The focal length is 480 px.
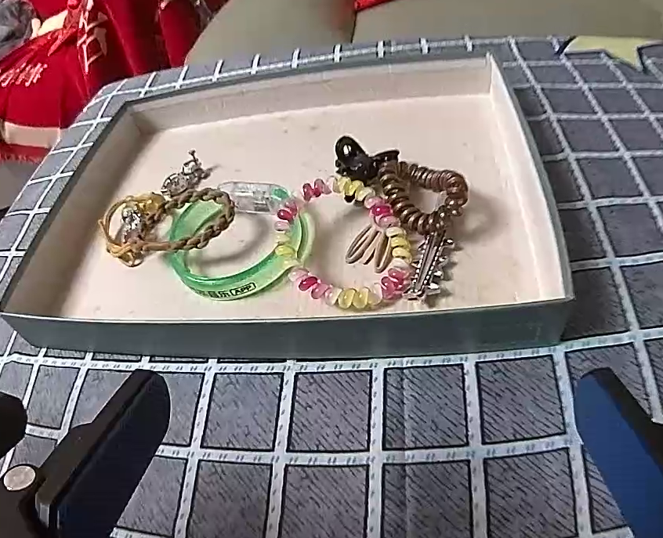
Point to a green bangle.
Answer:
(241, 250)

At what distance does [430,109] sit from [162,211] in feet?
0.632

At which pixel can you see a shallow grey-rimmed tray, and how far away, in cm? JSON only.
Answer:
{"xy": [288, 330], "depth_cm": 19.3}

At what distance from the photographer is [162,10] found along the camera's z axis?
2.452ft

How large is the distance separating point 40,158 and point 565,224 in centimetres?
113.2

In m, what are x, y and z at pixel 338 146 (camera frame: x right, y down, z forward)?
(0.004, -0.068, 0.264)

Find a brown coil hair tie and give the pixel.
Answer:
[430,191]

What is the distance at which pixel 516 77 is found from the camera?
33.0 cm

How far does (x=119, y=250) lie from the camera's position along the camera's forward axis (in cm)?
27.2

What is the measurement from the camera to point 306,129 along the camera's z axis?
32.6cm

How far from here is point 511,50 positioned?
36.2 cm

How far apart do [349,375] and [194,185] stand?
0.571 feet

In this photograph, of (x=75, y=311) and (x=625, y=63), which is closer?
(x=75, y=311)

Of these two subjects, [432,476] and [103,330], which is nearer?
[432,476]

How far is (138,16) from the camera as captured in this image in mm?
745

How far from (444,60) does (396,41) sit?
0.116m

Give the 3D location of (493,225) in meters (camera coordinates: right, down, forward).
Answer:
(0.084, -0.022, 0.241)

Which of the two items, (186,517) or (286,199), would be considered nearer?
(186,517)

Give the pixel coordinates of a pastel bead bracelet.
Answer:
(352,244)

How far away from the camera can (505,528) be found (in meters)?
0.150

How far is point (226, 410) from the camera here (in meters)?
0.206
